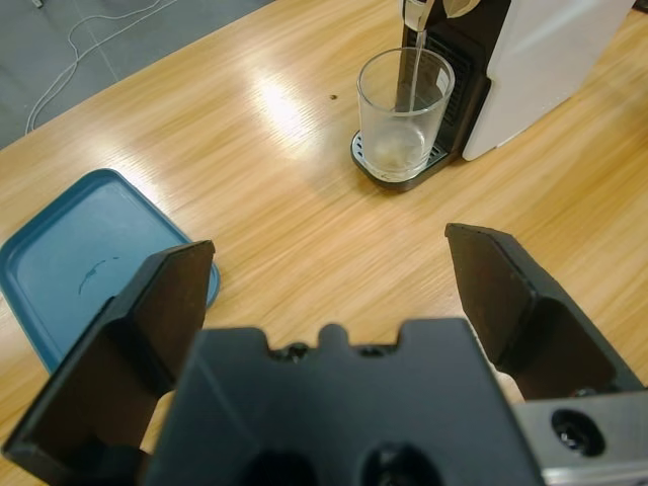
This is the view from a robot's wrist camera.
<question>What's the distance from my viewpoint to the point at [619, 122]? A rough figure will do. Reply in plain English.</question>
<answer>The depth of the point at [619, 122] is 0.32 meters.</answer>
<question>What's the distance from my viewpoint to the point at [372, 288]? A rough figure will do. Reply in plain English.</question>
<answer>The depth of the point at [372, 288] is 0.28 meters.</answer>
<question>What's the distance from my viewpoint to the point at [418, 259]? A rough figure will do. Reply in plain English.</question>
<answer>The depth of the point at [418, 259] is 0.29 meters.</answer>
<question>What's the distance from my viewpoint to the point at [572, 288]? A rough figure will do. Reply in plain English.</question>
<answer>The depth of the point at [572, 288] is 0.26 meters.</answer>
